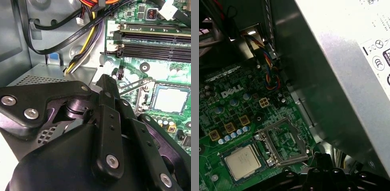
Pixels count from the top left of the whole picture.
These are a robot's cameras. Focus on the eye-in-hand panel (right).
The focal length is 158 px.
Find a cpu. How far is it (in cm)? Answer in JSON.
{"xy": [243, 161], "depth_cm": 18.4}
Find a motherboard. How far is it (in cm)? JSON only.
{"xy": [210, 113], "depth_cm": 19.0}
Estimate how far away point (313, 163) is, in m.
0.20
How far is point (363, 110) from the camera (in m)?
0.07
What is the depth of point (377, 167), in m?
0.08
